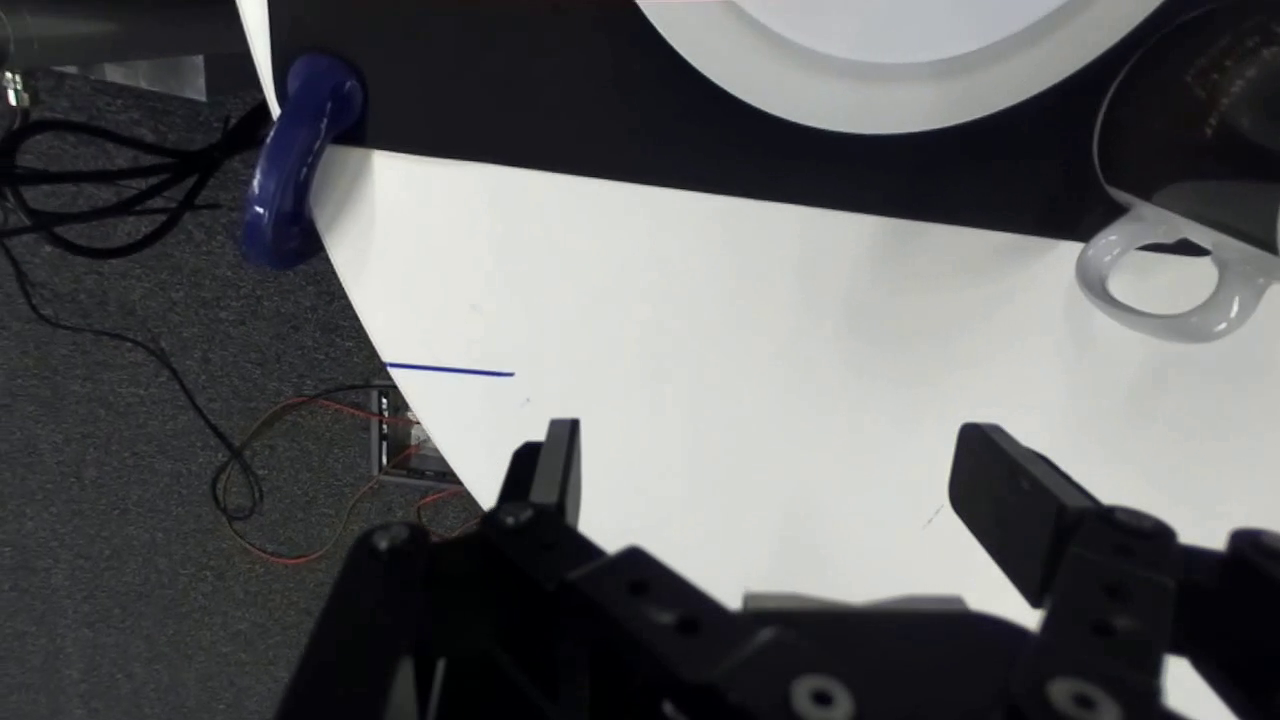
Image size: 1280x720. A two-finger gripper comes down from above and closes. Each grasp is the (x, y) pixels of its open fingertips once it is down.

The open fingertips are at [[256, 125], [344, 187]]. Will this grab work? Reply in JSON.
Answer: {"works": true}

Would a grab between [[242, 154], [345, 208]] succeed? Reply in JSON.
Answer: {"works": true}

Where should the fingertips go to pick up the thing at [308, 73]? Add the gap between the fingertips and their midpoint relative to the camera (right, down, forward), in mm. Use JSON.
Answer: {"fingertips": [[252, 142], [343, 190]], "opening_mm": 40, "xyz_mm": [-142, -83, 294]}

